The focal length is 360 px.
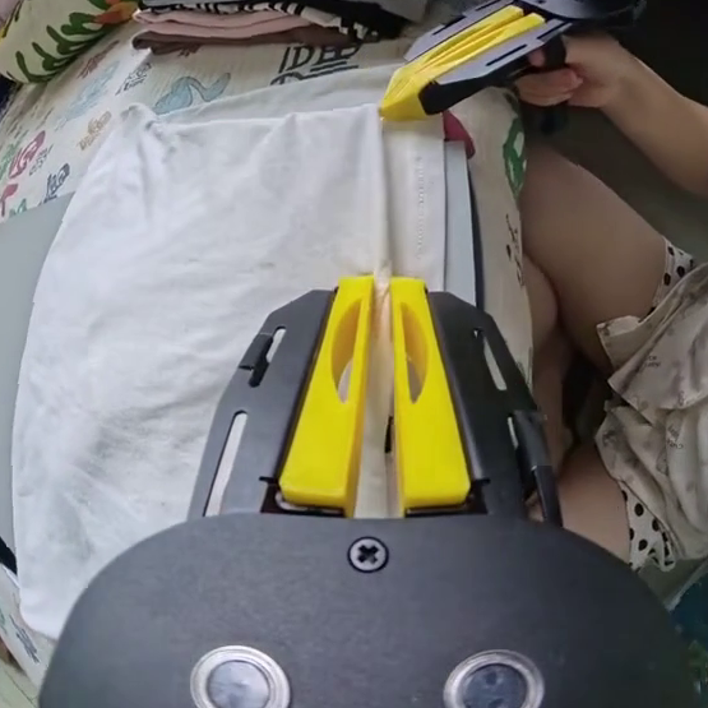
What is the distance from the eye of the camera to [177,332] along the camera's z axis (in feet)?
1.04

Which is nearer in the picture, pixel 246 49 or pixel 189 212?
pixel 189 212

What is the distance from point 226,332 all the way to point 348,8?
0.45m

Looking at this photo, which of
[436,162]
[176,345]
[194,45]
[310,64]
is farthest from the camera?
[194,45]

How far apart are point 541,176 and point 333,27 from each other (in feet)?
1.33

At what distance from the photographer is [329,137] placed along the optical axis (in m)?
0.30

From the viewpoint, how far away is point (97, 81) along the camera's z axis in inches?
24.50

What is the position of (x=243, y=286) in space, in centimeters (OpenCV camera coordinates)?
(-10.0, -5.7, 30.8)

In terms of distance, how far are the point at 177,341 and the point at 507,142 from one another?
1.403ft

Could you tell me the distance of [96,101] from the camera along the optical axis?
57.8 cm

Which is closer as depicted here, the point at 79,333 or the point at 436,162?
the point at 436,162

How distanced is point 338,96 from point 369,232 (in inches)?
7.62

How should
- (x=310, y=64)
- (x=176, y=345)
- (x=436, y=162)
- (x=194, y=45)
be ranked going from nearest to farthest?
(x=436, y=162), (x=176, y=345), (x=310, y=64), (x=194, y=45)

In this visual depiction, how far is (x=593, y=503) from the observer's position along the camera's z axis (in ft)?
1.49

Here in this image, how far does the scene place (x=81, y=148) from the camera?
531 mm

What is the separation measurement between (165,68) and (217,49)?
0.14m

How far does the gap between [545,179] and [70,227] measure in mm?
758

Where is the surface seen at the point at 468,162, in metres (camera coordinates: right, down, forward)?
(0.107, -0.175, 0.289)

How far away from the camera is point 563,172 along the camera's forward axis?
489 millimetres

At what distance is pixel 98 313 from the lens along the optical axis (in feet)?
1.17

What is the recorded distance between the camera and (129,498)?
1.026 feet

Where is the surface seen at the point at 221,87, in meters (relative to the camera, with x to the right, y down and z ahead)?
(-0.213, -0.390, 0.423)
